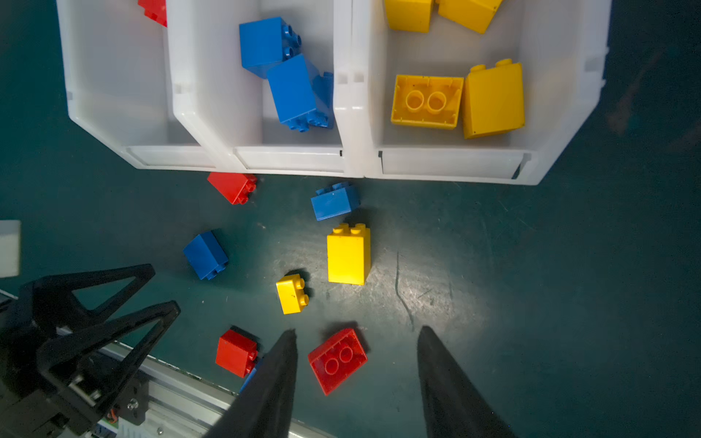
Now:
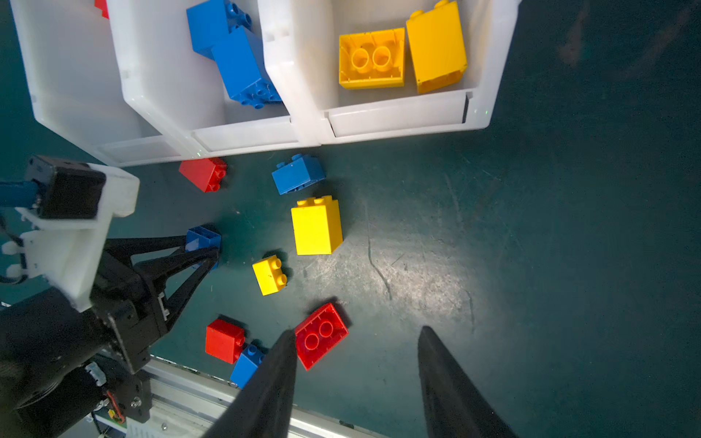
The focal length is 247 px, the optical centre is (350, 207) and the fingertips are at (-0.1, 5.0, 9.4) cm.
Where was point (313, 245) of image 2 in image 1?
[346, 274]
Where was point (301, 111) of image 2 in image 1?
[355, 147]
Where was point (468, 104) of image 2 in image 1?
[525, 164]
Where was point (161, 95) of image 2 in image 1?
[210, 111]
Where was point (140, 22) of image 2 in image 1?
[199, 37]
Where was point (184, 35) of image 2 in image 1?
[235, 50]
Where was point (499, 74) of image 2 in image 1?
[564, 144]
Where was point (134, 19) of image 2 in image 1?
[194, 34]
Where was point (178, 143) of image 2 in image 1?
[218, 158]
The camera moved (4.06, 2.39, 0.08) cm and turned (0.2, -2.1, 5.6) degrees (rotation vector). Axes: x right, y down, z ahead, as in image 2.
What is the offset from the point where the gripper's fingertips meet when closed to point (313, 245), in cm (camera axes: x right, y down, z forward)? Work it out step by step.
In image 1: (346, 274)
Lens distortion: small
Corrected for the turn = (346, 274) rotated by (-0.2, 2.1, -5.6) degrees = (362, 275)
Parallax in x = 362 - 313 = 49 px
Pixels from centre = 362 - 350 = 12 px
Depth = (focal length * move right - pixels from centre * move ahead) / parallax = (247 * 4.06 - 12 * 0.08) / 49 = (1002.82 - 0.96) / 49 = 1001.86 / 49 = 20.4 cm
Right of the camera = (x - centre x) * depth / focal length = (313 - 350) * 20.4 / 247 = -3.1 cm
Down from the camera = (y - centre y) * depth / focal length = (245 - 207) * 20.4 / 247 = 3.1 cm
From the fingertips = (right, down, depth) - fingertips = (-3.1, 3.1, 20.4) - (-0.1, 5.0, 9.4) = (-3.0, -1.9, 11.0) cm
Would the fingertips close on that exact spot? no
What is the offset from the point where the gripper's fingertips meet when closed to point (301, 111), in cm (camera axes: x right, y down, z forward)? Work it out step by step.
In image 1: (355, 147)
Lens distortion: small
Corrected for the turn = (355, 147) rotated by (-0.2, 2.1, -5.6) degrees = (358, 147)
Parallax in x = 358 - 301 = 57 px
Pixels from centre = 358 - 350 = 8 px
Depth = (focal length * move right - pixels from centre * move ahead) / parallax = (247 * 4.06 - 8 * 0.08) / 57 = (1002.82 - 0.64) / 57 = 1002.18 / 57 = 17.6 cm
Right of the camera ≈ -3.5 cm
Down from the camera ≈ -6.4 cm
From the fingertips = (right, down, depth) - fingertips = (-3.5, -6.4, 17.6) - (-0.1, 5.0, 9.4) = (-3.4, -11.4, 8.2) cm
Would the fingertips close on that exact spot? no
